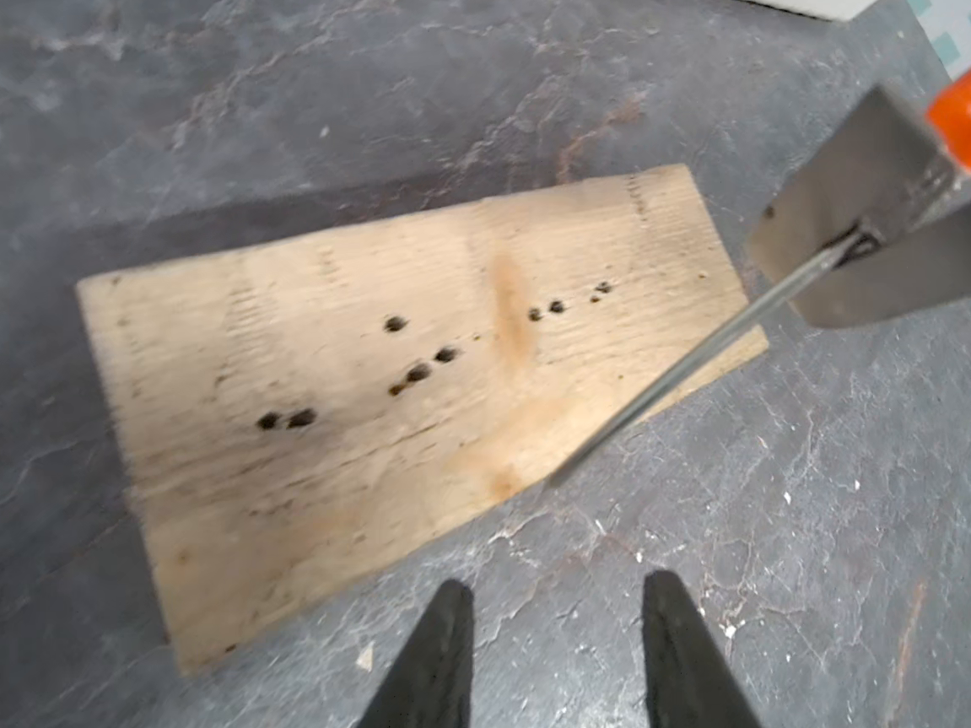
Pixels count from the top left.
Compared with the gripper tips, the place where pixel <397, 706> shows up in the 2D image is lower.
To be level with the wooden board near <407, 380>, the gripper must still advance 6.0 centimeters.
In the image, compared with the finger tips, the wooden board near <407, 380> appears higher.
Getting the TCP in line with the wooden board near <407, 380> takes 3.9 centimeters left and 0.2 centimeters up.
